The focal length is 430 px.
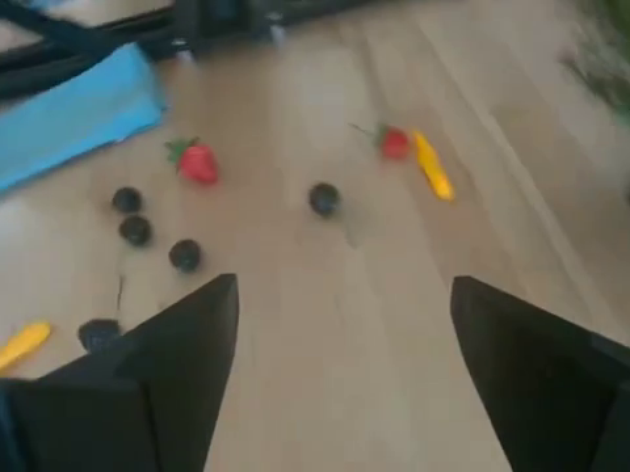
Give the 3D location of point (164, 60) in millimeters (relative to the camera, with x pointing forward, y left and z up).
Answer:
(480, 174, 202)

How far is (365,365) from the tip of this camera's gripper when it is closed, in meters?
0.179

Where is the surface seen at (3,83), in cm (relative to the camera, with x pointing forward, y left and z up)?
(46.6, 35.6, 17.5)

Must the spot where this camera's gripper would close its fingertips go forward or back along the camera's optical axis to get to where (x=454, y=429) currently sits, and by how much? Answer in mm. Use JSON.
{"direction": "forward", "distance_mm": 139}

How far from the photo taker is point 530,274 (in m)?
0.292

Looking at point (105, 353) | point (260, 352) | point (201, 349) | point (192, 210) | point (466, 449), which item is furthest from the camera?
point (192, 210)

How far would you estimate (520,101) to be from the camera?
1.228 ft

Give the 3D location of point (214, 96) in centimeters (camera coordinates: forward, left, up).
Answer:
(43.5, 10.4, 14.5)

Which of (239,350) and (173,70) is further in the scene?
(173,70)

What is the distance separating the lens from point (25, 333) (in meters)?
0.310

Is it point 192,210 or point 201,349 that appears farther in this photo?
point 192,210

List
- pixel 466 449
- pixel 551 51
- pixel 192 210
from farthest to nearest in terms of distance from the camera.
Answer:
pixel 551 51, pixel 192 210, pixel 466 449

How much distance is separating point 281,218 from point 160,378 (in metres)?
0.278

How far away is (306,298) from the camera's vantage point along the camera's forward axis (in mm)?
304

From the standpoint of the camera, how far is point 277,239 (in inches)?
13.11

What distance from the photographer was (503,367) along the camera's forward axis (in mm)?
85

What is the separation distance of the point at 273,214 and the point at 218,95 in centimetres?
17.0

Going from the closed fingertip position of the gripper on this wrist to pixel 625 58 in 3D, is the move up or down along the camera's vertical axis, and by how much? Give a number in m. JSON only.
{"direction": "up", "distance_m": 0.106}

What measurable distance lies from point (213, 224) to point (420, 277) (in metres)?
0.170

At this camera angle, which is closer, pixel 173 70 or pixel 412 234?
pixel 412 234

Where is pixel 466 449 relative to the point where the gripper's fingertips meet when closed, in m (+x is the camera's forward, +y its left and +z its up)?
(0.133, -0.079, -0.103)

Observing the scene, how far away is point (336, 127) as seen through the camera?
1.272 ft

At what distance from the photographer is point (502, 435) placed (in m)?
0.087

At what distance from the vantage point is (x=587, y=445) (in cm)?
6.6

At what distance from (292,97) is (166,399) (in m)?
0.385

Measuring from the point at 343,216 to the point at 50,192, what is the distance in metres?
0.284

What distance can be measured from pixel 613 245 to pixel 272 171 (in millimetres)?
262
